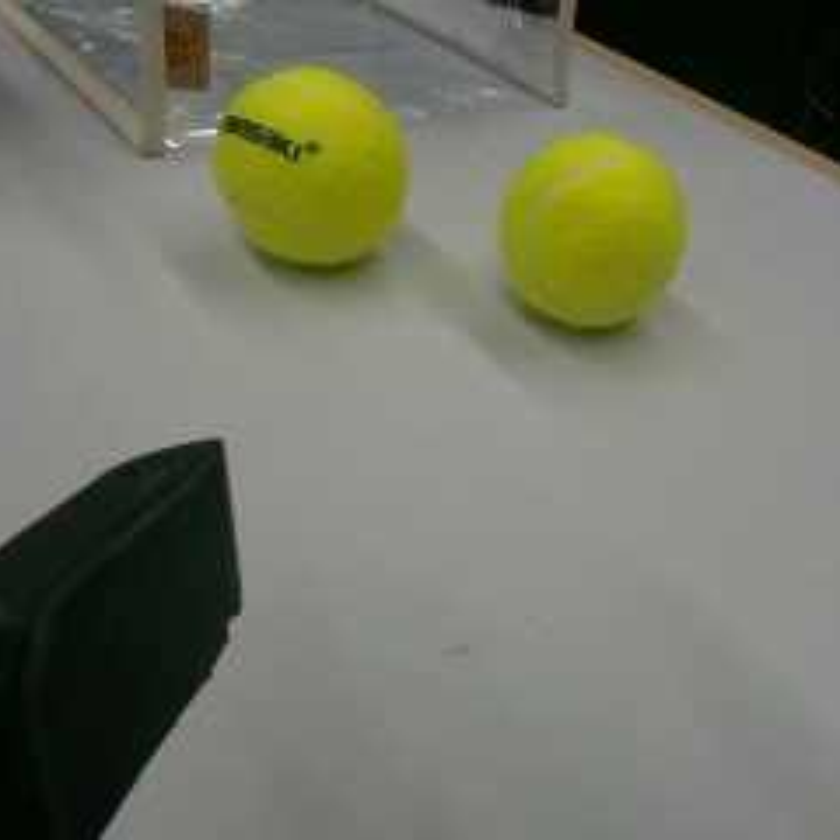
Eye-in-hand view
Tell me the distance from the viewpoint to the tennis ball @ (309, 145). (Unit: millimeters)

Around 239 mm.

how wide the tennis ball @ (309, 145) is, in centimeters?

About 6.3 cm, judging by the image.

